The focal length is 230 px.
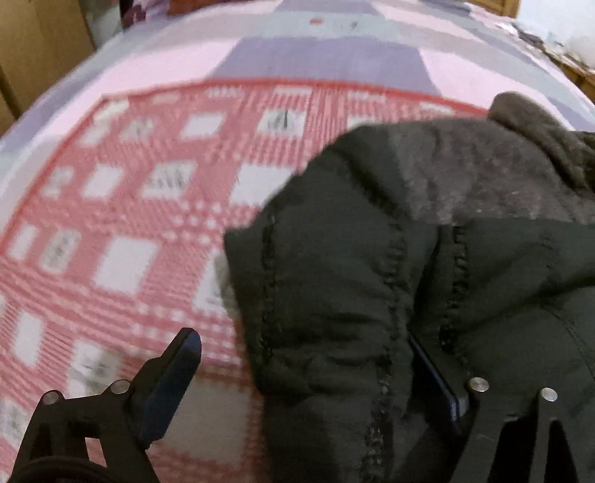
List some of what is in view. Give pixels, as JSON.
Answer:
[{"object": "dark grey quilted jacket", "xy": [391, 268]}]

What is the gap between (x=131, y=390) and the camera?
0.054 metres

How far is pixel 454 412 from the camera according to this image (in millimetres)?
46

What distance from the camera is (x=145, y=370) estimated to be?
0.213 feet
